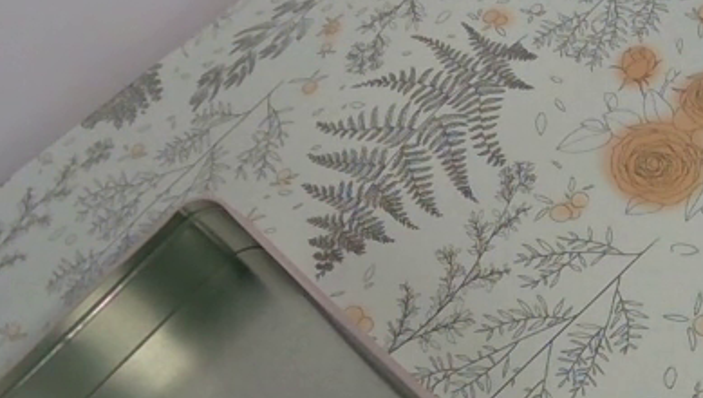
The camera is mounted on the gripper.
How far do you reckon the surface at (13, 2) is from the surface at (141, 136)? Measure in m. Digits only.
0.099
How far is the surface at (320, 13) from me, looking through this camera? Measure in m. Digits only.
0.458
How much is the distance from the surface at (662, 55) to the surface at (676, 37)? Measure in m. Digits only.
0.012
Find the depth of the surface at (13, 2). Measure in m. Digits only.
0.433
